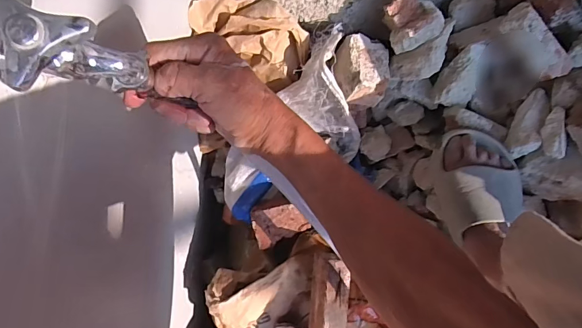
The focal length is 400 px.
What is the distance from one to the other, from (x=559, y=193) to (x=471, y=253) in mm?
152

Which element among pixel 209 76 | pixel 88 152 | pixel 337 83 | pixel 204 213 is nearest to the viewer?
pixel 209 76

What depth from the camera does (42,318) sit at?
0.32 m

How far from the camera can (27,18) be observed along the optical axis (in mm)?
202

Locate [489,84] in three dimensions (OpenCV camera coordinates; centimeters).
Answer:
(30.7, -12.3, 59.7)

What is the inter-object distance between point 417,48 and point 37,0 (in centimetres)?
47.4

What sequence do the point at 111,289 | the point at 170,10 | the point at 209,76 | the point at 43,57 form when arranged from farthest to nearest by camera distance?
1. the point at 170,10
2. the point at 111,289
3. the point at 209,76
4. the point at 43,57

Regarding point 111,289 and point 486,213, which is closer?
point 111,289

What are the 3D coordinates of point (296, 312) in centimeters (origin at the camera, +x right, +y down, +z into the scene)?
(1.0, 24.1, 66.1)

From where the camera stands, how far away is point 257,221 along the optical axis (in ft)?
2.14

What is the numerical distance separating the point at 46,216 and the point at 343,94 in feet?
1.43

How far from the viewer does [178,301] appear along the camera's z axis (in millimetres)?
654

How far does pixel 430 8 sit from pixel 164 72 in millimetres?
440

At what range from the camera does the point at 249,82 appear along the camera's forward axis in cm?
30.7

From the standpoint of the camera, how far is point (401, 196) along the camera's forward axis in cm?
68.6

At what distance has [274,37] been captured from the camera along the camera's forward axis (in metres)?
0.61

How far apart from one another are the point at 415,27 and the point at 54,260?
0.52 meters

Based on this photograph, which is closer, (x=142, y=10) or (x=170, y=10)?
(x=142, y=10)

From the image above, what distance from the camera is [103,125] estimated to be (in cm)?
37.8

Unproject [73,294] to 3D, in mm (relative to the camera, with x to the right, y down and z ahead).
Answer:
(-184, 111, 354)

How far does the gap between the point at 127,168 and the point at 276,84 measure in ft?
1.03

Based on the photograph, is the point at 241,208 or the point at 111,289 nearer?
the point at 111,289

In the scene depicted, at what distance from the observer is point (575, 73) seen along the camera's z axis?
517 millimetres
